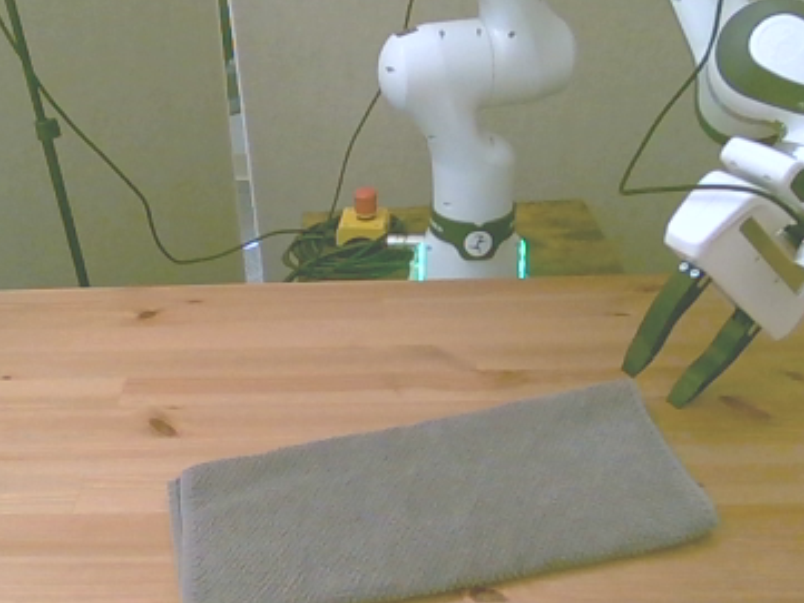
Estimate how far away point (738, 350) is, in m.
0.772
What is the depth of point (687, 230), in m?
0.672
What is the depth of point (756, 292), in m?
0.728
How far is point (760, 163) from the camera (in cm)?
66.3
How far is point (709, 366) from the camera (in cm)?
77.2
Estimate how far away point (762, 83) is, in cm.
68.8
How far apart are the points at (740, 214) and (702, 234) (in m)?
0.032
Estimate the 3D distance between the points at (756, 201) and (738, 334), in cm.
14.8
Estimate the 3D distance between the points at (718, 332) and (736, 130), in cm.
18.1
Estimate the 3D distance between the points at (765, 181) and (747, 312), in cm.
15.1
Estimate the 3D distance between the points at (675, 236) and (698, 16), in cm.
26.9
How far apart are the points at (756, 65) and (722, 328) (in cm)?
22.3
